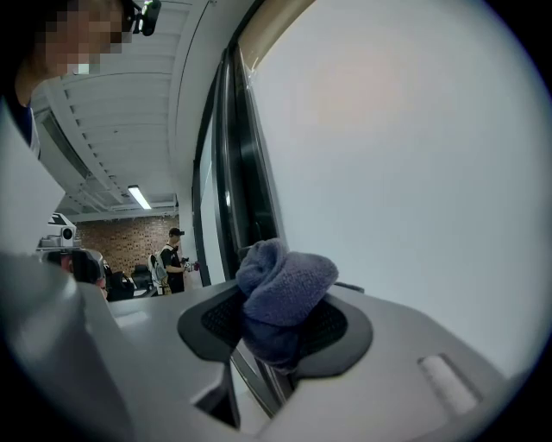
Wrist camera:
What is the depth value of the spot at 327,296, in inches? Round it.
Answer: about 3 inches
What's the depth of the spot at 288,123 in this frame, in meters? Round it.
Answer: about 0.18 meters
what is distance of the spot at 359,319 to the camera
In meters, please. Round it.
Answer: about 0.05 meters
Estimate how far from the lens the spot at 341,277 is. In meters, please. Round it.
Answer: about 0.13 meters
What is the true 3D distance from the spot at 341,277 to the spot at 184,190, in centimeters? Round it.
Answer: about 318 centimeters
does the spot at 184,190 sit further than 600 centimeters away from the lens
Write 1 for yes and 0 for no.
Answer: 0
